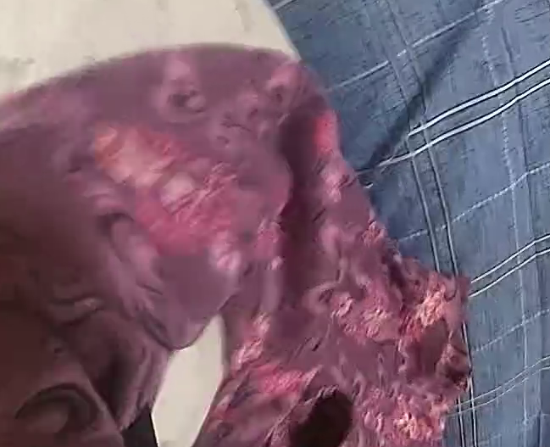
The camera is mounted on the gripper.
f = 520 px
<question>closest to cam between the surface at 102,45 and the surface at 520,319?</question>
<answer>The surface at 102,45</answer>
<question>Of the surface at 240,115 and the surface at 400,338, which sits deeper in the scene?</question>
<answer>The surface at 400,338</answer>
<question>Estimate the camera's range to the surface at 423,75. Answer in cm.</question>
<answer>34.7 centimetres</answer>
<question>closer to camera: the surface at 462,170 or the surface at 70,419?</question>
<answer>The surface at 70,419</answer>
<question>how far between the surface at 70,419 and the surface at 423,75
Answer in cm.</question>
<answer>33.3 centimetres</answer>
